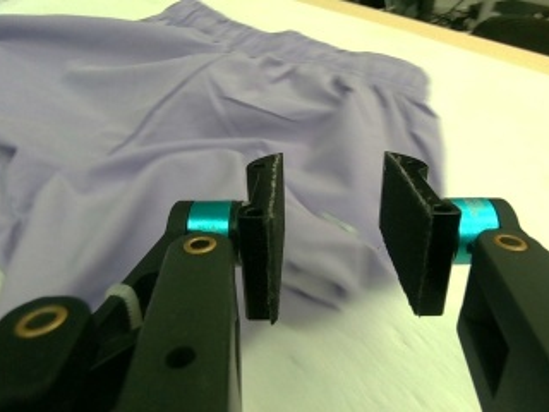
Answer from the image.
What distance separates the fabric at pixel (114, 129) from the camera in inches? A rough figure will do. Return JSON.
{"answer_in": 10}
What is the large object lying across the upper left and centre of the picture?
A pair of purple shorts
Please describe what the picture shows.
The picture shows an open black gripper with teal accents positioned over a light purple garment with an elasticated waistband, which is lying on a pale tabletop.
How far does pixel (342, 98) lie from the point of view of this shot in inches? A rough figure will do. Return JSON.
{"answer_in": 10}
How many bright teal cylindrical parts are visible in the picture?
There are two bright teal cylindrical parts.
